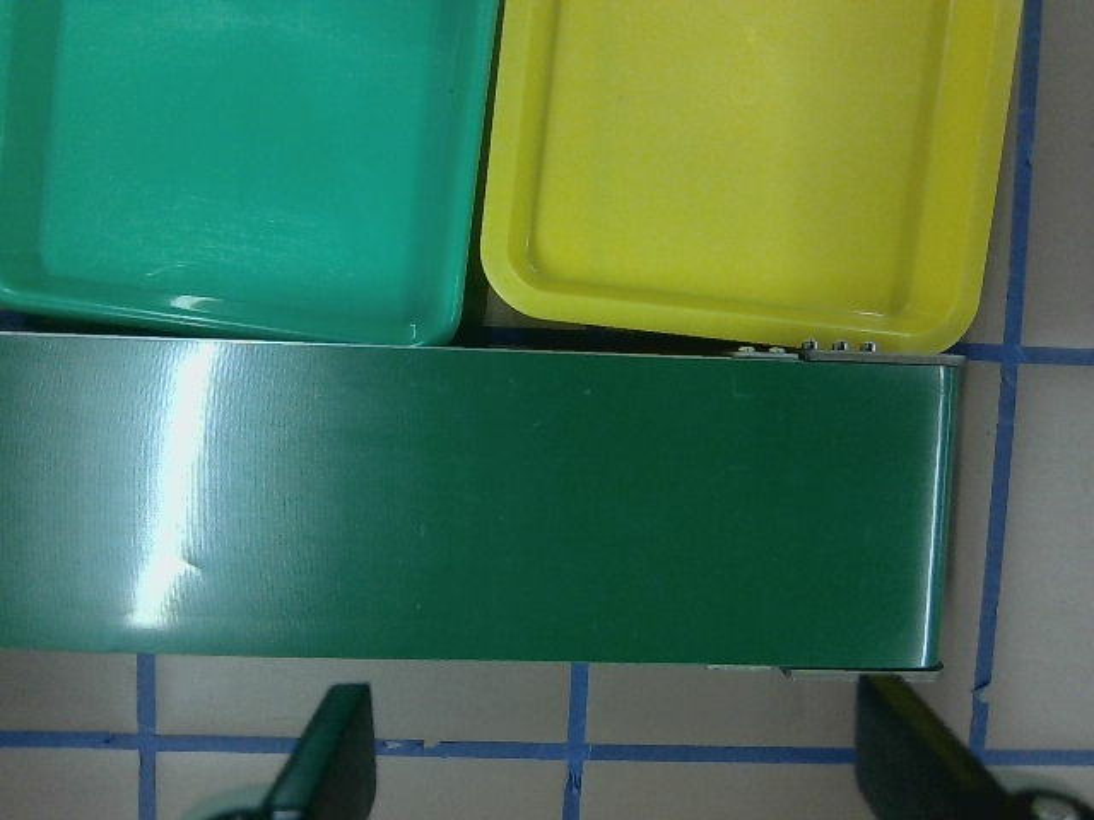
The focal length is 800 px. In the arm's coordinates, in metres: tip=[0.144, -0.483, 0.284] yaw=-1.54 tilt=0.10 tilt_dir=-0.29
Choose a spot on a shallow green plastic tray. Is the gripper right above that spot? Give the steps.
Shallow green plastic tray: at (241, 166)
Spot straight below the gripper: (563, 525)
Gap right in the picture ≈ -0.165 m
Gap up in the picture ≈ 0.189 m
Picture right, in the arm's axes = (cos(yaw), sin(yaw)) = (cos(-1.54), sin(-1.54)) = (0.031, -1.000)
Picture up, in the arm's axes = (-sin(yaw), cos(yaw)) = (1.000, 0.031)
Move = gap right · picture right + gap up · picture up = -0.165 · (0.031, -1.000) + 0.189 · (1.000, 0.031) = (0.184, 0.171) m
New position = tip + move = (0.144, -0.483) + (0.184, 0.171) = (0.328, -0.312) m
Distance to move = √(0.184² + 0.171²) = 0.251 m
Lined up (within 0.02 m)? 0.251 ≥ 0.02, so no
